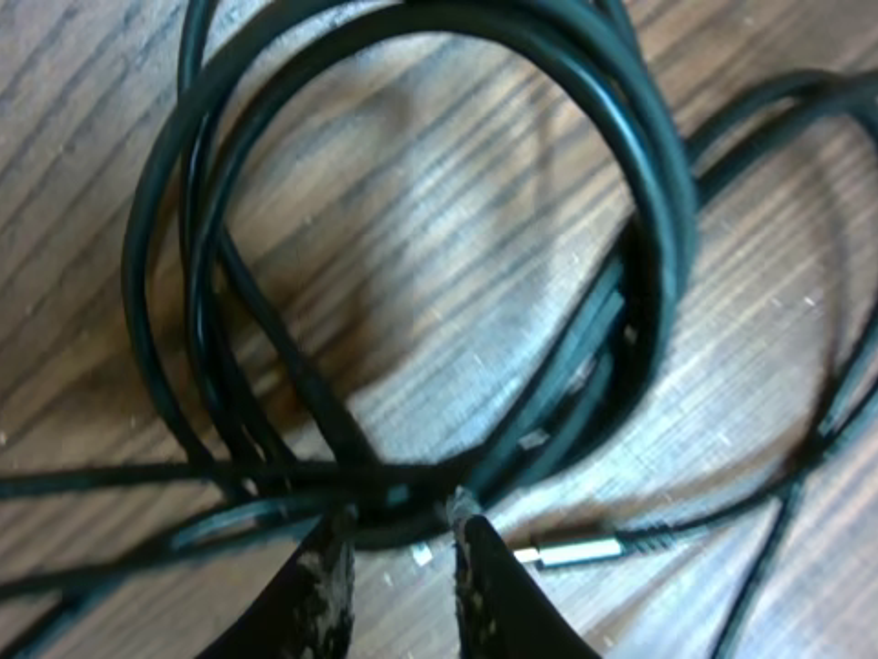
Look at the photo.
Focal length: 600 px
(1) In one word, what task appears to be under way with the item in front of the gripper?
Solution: Grasping
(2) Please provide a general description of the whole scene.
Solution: A dark cable lies coiled in loops on a wooden surface with visible grain, and a connector with a shiny metal tip rests near the lower right of the coil. Two dark gripper fingers with worn tips reach in from the bottom edge of the photo. Further strands of cable extend towards the left and right sides.
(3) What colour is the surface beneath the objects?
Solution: Brown with greyish tones
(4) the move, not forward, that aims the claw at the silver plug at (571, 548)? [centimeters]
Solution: 4.3 centimeters to the right; 5.1 centimeters down
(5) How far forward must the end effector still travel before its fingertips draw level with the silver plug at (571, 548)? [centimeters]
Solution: Roughly 4.7 centimeters
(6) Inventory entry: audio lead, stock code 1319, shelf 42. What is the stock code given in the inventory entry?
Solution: The stock code is 1319.
